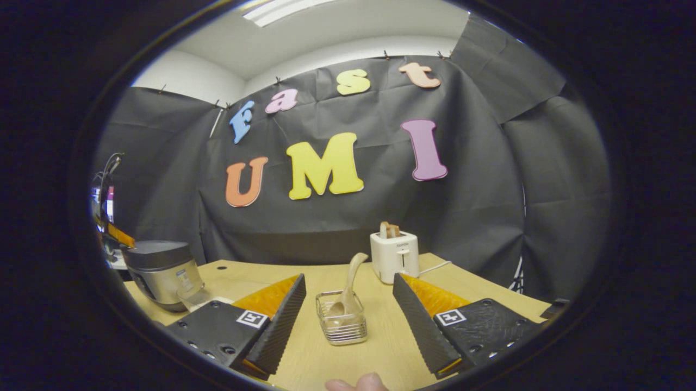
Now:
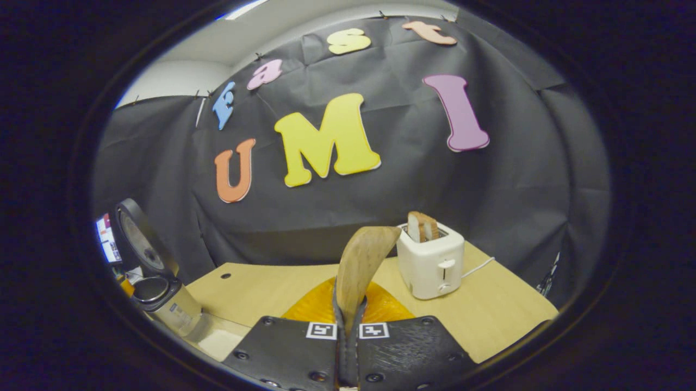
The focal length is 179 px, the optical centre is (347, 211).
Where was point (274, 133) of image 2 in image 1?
[286, 156]
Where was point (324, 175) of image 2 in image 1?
[321, 193]
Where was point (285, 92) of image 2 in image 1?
[298, 123]
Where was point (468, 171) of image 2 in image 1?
[429, 195]
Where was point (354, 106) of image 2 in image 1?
[349, 143]
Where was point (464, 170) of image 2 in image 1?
[426, 195]
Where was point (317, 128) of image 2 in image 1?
[320, 157]
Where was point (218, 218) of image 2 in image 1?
[221, 219]
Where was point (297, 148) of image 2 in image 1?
[303, 170]
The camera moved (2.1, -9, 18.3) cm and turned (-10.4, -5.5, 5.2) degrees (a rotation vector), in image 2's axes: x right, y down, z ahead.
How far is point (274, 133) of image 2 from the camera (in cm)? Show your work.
Match in image 1: (286, 156)
Lens distortion: too large to triangulate
Estimated depth ≈ 61.9 cm
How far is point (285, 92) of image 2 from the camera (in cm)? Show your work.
Match in image 1: (298, 123)
Lens distortion: too large to triangulate
Estimated depth ≈ 56.3 cm
